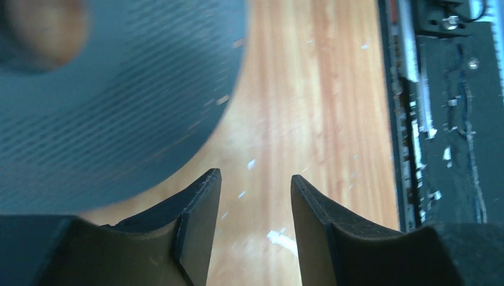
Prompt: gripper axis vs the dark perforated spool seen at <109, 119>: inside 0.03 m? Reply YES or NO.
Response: NO

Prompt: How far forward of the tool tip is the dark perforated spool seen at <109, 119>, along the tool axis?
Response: Roughly 7 mm ahead of the tips.

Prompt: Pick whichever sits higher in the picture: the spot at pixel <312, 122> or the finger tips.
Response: The spot at pixel <312, 122> is higher in the picture.

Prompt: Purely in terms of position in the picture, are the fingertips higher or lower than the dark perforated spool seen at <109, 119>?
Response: In the picture, the fingertips appear lower than the dark perforated spool seen at <109, 119>.

